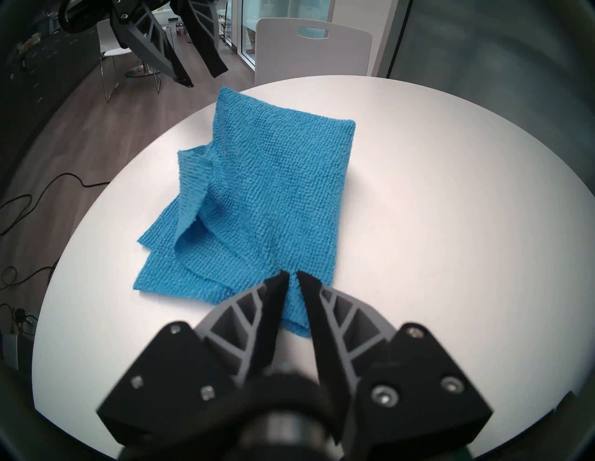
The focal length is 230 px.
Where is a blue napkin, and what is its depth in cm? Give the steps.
Position in the image: (255, 210)
Edges: (179, 186), (337, 231)
Apparent size = √((337 - 179)² + (231 - 186)²) = 164 px
Physical size ≈ 9.7 cm
Depth = focal length × physical size / apparent size = 230 × 9.7 / 164 = 13.6 cm
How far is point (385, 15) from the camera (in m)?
0.792
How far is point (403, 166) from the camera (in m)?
0.214
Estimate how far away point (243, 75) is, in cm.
259.3
